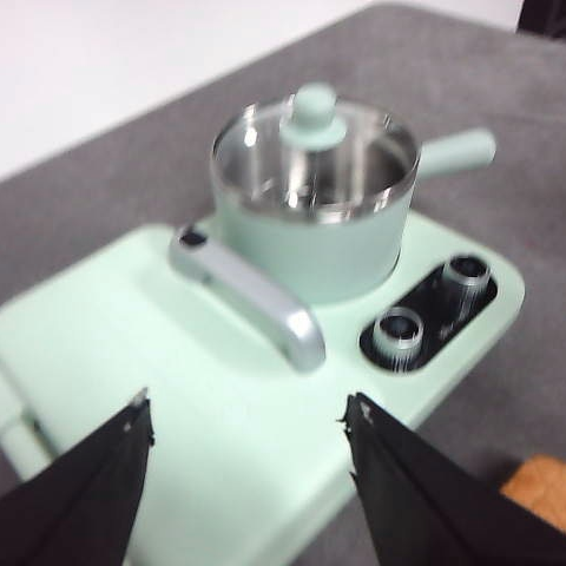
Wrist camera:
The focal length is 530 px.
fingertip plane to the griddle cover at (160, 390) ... 18.3 cm
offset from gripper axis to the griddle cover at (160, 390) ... left: 5.7 cm / down: 10.8 cm
